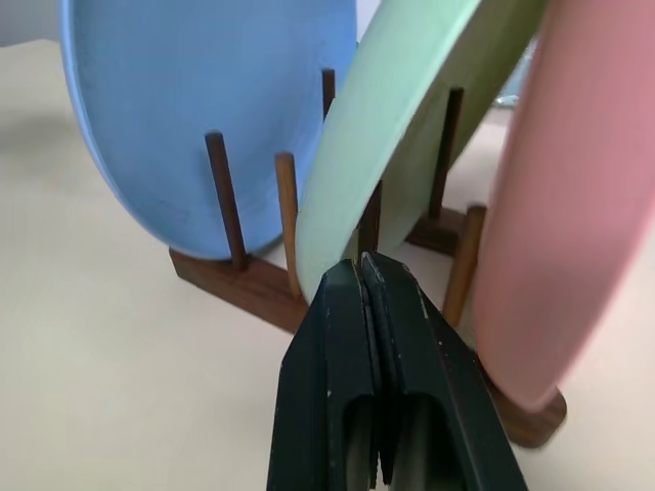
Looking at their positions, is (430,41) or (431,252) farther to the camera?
(431,252)

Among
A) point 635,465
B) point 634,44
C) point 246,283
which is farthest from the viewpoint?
point 246,283

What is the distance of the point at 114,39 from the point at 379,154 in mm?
128

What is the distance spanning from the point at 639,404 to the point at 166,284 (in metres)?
0.239

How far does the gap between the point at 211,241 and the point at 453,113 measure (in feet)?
0.454

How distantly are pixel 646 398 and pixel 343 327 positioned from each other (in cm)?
18.1

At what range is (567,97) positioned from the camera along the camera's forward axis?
75 mm

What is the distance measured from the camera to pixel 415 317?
67 mm

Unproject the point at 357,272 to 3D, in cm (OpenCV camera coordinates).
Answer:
(0.8, 0.6, 8.8)

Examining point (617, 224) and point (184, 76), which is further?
point (184, 76)

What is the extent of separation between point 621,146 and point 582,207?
1.2 centimetres

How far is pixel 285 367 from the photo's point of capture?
64 mm

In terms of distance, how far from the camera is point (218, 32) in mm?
196

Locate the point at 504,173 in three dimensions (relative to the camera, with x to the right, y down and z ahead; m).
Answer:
(0.042, -0.016, 0.092)

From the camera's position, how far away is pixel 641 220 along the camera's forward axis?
0.226 ft

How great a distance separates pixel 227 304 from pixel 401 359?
0.578ft

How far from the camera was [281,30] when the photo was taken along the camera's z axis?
230 millimetres

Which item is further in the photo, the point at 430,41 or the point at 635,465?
the point at 635,465

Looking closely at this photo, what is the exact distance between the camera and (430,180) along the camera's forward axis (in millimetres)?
238

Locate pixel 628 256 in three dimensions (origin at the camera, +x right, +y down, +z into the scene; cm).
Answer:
(5.6, 0.2, 7.1)

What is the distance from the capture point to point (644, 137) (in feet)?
0.220

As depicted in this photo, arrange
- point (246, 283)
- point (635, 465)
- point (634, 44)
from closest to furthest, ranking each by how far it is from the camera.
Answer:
1. point (634, 44)
2. point (635, 465)
3. point (246, 283)

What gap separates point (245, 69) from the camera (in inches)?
8.56
